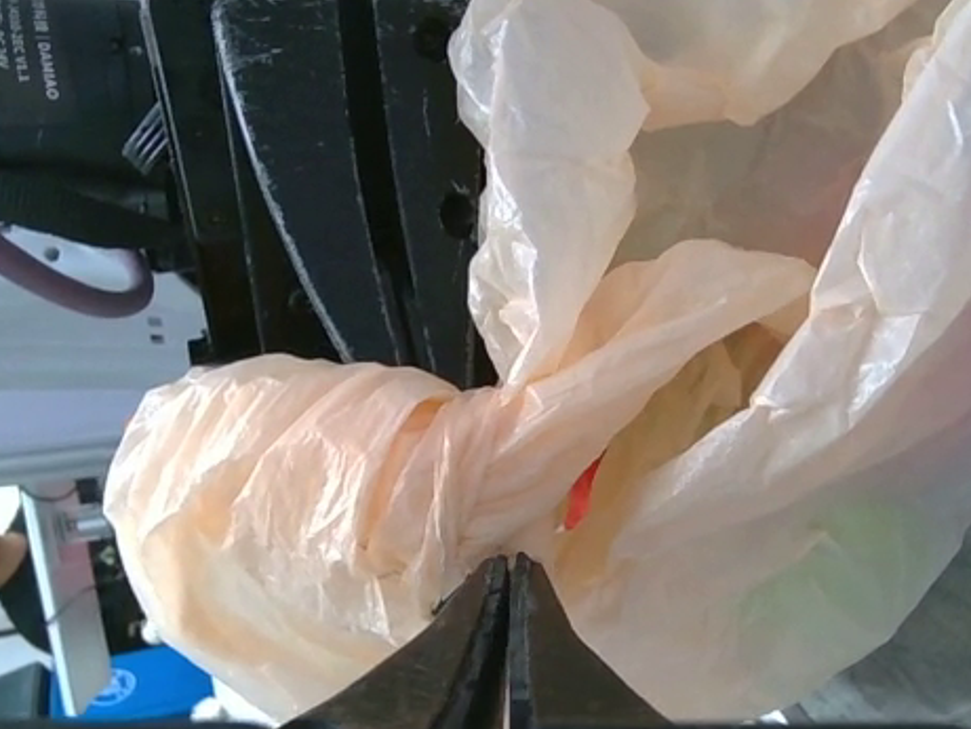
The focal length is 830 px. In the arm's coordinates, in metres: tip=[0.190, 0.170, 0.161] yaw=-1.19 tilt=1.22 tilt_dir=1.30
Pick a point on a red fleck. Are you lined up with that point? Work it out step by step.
Red fleck: pixel (582, 496)
Going straight down, the gripper lands at: (582, 564)
Offset right in the image ≈ -0.002 m
Offset up in the image ≈ 0.013 m
Image right, in the arm's axes = (cos(yaw), sin(yaw)) = (cos(-1.19), sin(-1.19)) = (0.372, -0.928)
Image up, in the arm's axes = (-sin(yaw), cos(yaw)) = (0.928, 0.372)
Move = offset right × image right + offset up × image up = -0.002 × (0.372, -0.928) + 0.013 × (0.928, 0.372) = (0.011, 0.007) m
New position = tip + move = (0.190, 0.170) + (0.011, 0.007) = (0.201, 0.177) m
Distance to move = √(0.011² + 0.007²) = 0.013 m
Lined up (within 0.02 m)? 0.013 < 0.02, so yes
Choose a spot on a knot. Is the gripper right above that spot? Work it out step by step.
Knot: pixel (481, 449)
Going straight down, the gripper lands at: (582, 564)
Offset right in the image ≈ -0.002 m
Offset up in the image ≈ 0.024 m
Image right, in the arm's axes = (cos(yaw), sin(yaw)) = (cos(-1.19), sin(-1.19)) = (0.372, -0.928)
Image up, in the arm's axes = (-sin(yaw), cos(yaw)) = (0.928, 0.372)
Move = offset right × image right + offset up × image up = -0.002 × (0.372, -0.928) + 0.024 × (0.928, 0.372) = (0.022, 0.011) m
New position = tip + move = (0.190, 0.170) + (0.022, 0.011) = (0.212, 0.181) m
Distance to move = √(0.022² + 0.011²) = 0.025 m
Lined up (within 0.02 m)? 0.025 ≥ 0.02, so no
